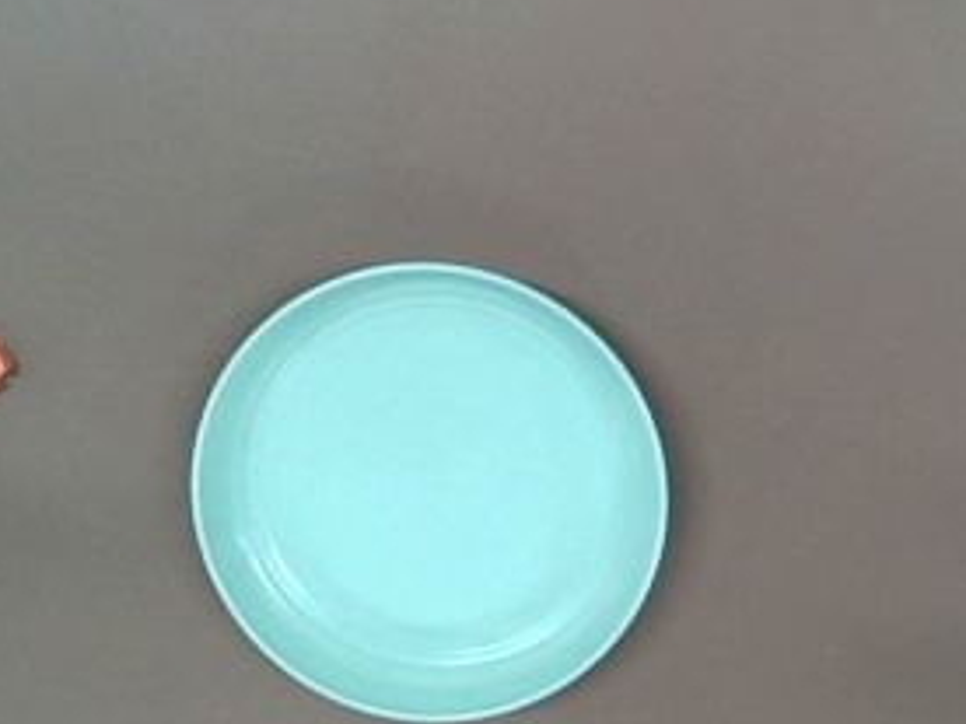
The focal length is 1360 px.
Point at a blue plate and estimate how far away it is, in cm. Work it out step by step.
Pixel: (428, 466)
Edges: (194, 491), (666, 491)
Apparent size = 666 - 194 = 472 px
Actual size ~ 19.8 cm
Depth = focal length * actual size / apparent size = 1360 * 19.8 / 472 = 57.1 cm
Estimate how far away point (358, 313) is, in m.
0.567
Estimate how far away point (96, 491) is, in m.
0.593
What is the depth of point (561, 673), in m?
0.579
